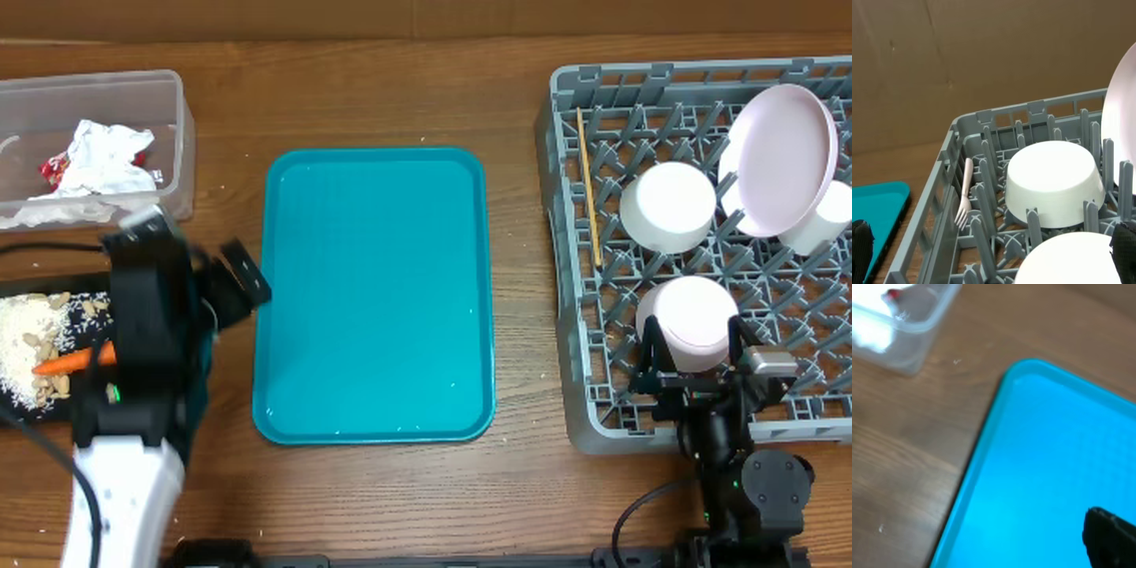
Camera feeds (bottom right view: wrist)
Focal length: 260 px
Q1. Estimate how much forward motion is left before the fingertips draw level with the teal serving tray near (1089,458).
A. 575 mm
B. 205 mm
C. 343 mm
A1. B. 205 mm

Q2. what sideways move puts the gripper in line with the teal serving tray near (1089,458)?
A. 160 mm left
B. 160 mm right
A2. B. 160 mm right

